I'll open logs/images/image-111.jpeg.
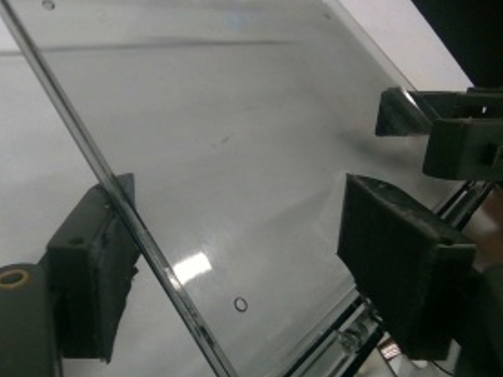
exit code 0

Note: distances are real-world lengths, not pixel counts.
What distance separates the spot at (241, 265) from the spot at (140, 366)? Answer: 43 mm
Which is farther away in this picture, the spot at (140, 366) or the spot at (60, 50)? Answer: the spot at (60, 50)
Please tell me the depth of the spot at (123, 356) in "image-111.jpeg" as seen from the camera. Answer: 97 mm
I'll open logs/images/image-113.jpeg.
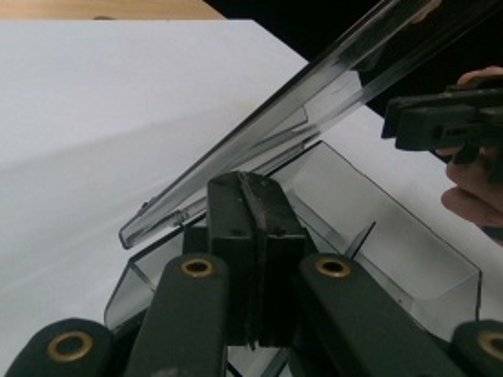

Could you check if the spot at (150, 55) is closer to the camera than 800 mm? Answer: yes
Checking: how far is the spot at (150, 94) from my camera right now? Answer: 289 mm
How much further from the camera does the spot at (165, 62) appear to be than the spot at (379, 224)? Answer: 74 mm
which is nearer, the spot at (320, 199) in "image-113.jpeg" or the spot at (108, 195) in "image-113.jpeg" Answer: the spot at (108, 195) in "image-113.jpeg"
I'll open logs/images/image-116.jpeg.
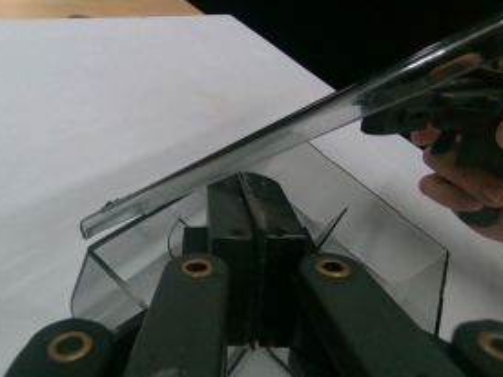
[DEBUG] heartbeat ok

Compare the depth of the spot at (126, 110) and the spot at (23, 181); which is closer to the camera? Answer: the spot at (23, 181)
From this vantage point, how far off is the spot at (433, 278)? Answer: 233 mm
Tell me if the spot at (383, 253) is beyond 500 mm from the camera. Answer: no
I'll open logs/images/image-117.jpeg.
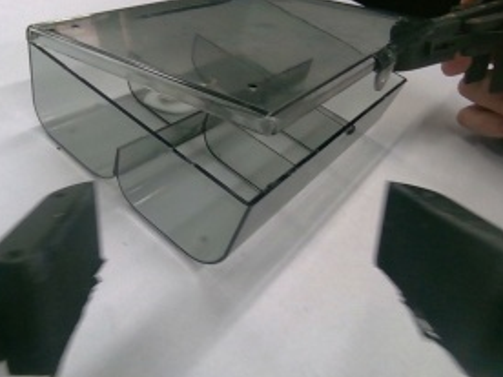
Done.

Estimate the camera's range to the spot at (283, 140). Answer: 247 mm
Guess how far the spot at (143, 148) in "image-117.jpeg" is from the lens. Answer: 148 mm
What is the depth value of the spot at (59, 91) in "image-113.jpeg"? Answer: 235 mm
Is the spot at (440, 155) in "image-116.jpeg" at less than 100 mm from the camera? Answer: no
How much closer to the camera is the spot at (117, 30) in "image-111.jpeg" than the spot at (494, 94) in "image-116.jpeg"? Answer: 86 mm
